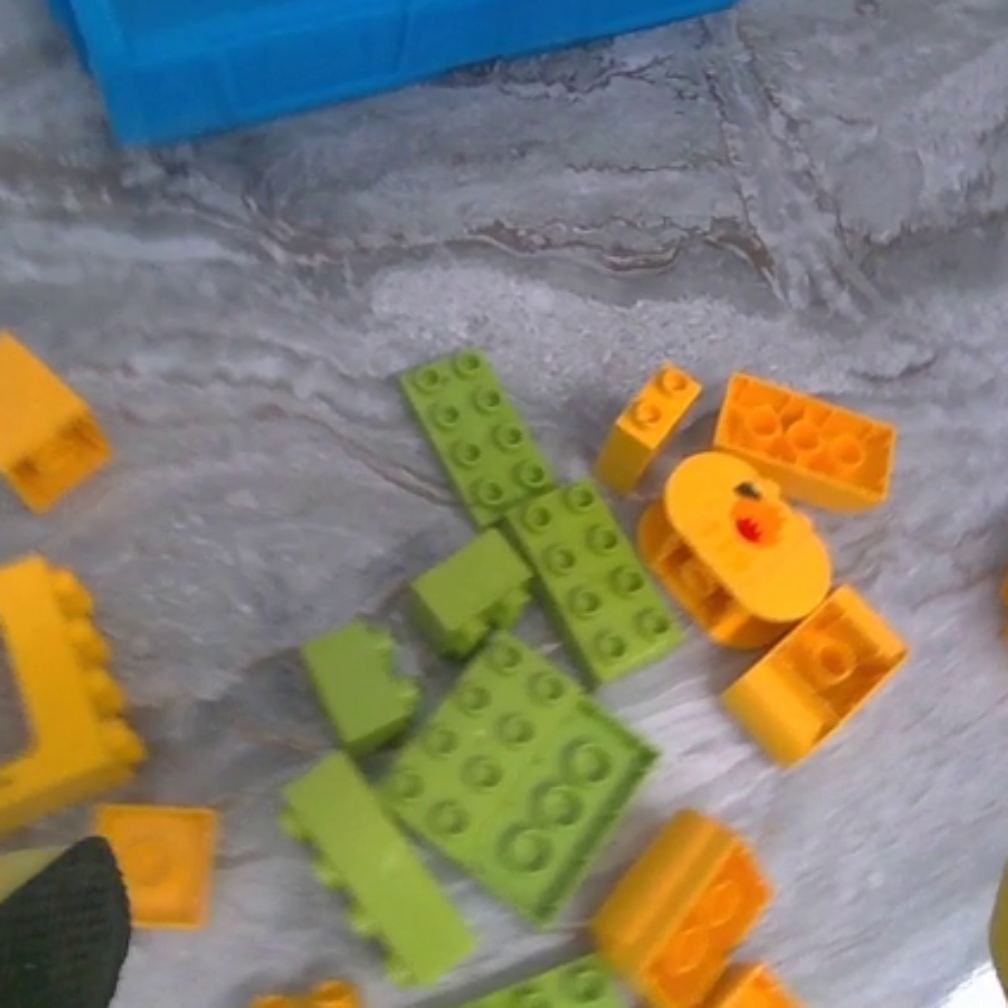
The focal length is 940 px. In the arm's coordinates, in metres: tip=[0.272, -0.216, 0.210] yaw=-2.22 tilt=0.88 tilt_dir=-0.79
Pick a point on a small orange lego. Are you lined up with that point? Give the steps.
Small orange lego: at (162, 845)
Spot straight below the gripper: (444, 942)
Offset right in the image: about -0.077 m
Offset up in the image: about 0.024 m
Image right, in the arm's axes = (cos(yaw), sin(yaw)) = (cos(-2.22), sin(-2.22)) = (-0.605, -0.797)
Image up, in the arm's axes = (-sin(yaw), cos(yaw)) = (0.797, -0.605)
Move = offset right * image right + offset up * image up = -0.077 * (-0.605, -0.797) + 0.024 * (0.797, -0.605) = (0.066, 0.047) m
Target = tip + move = (0.272, -0.216) + (0.066, 0.047) = (0.338, -0.169) m
Length of the move = sqrt(0.066^2 + 0.047^2) = 0.081 m
Lined up (within 0.02 m)? 0.081 >= 0.02, so no
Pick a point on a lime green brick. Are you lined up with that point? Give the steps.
Lime green brick: at (400, 906)
Spot straight below the gripper: (444, 942)
Offset right in the image: about -0.012 m
Offset up in the image: about 0.009 m
Image right, in the arm's axes = (cos(yaw), sin(yaw)) = (cos(-2.22), sin(-2.22)) = (-0.605, -0.797)
Image up, in the arm's axes = (-sin(yaw), cos(yaw)) = (0.797, -0.605)
Move = offset right * image right + offset up * image up = -0.012 * (-0.605, -0.797) + 0.009 * (0.797, -0.605) = (0.014, 0.004) m
Target = tip + move = (0.272, -0.216) + (0.014, 0.004) = (0.286, -0.212) m
Length of the move = sqrt(0.014^2 + 0.004^2) = 0.015 m
Lined up (within 0.02 m)? 0.015 < 0.02, so yes
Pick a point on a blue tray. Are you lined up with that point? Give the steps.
Blue tray: at (189, 55)
Spot straight below the gripper: (444, 942)
Offset right in the image: about -0.099 m
Offset up in the image: about 0.271 m
Image right, in the arm's axes = (cos(yaw), sin(yaw)) = (cos(-2.22), sin(-2.22)) = (-0.605, -0.797)
Image up, in the arm's axes = (-sin(yaw), cos(yaw)) = (0.797, -0.605)
Move = offset right * image right + offset up * image up = -0.099 * (-0.605, -0.797) + 0.271 * (0.797, -0.605) = (0.276, -0.085) m
Target = tip + move = (0.272, -0.216) + (0.276, -0.085) = (0.548, -0.301) m
Length of the move = sqrt(0.276^2 + (-0.085)^2) = 0.289 m
Lined up (within 0.02 m)? 0.289 >= 0.02, so no
